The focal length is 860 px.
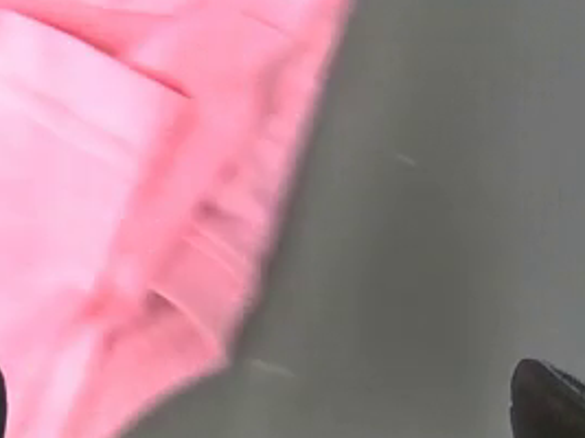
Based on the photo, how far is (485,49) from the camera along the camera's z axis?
20.7 centimetres

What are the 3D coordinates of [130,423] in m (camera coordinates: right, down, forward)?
(-0.043, 0.054, 0.222)

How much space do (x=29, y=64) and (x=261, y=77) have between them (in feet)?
0.195

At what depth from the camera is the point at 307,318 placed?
0.214 meters

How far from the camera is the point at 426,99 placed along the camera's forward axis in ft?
0.685

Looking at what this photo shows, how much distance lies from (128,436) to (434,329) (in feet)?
0.277

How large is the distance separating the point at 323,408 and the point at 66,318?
0.222ft

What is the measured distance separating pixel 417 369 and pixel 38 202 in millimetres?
102

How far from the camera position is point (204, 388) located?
0.219 m

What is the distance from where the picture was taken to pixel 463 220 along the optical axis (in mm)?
208

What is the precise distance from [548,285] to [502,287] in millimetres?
11

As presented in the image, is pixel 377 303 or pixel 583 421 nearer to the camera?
pixel 583 421

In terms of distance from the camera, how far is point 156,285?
20.5 cm

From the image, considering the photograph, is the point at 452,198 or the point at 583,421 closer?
the point at 583,421

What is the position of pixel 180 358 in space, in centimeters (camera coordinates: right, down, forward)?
(-2.8, 3.5, 21.4)

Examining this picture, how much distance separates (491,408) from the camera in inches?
8.21

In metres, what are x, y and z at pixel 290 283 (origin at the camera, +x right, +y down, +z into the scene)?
(-0.001, 0.016, 0.215)

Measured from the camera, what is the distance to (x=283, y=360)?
21.5 cm

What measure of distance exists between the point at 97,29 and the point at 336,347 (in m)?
0.097

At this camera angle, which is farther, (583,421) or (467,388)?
(467,388)

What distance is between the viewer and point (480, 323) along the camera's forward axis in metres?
0.208
